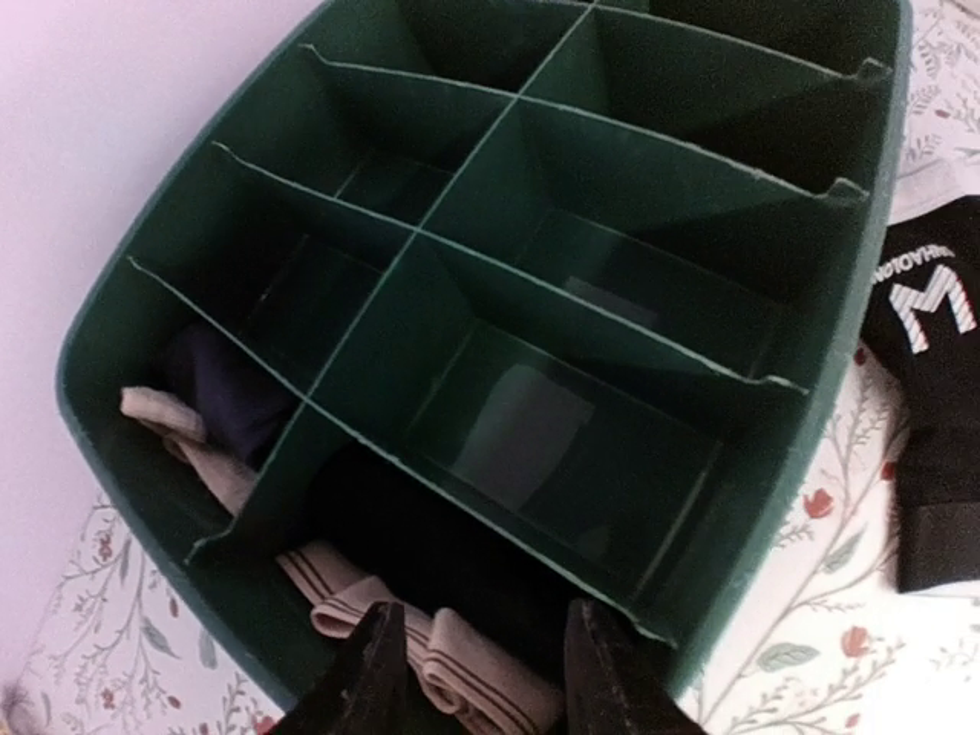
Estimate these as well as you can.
1. how far sideways is the dark green divider box at [545, 248] from the tool tip
Answer in mm.
right 23mm
2. Please estimate how far the dark green divider box at [545, 248] lies ahead of the gripper tips along its pointing axis. Answer in mm.
143mm
3. To get the dark green divider box at [545, 248] straight ahead of the gripper, up or down in its camera view?
up
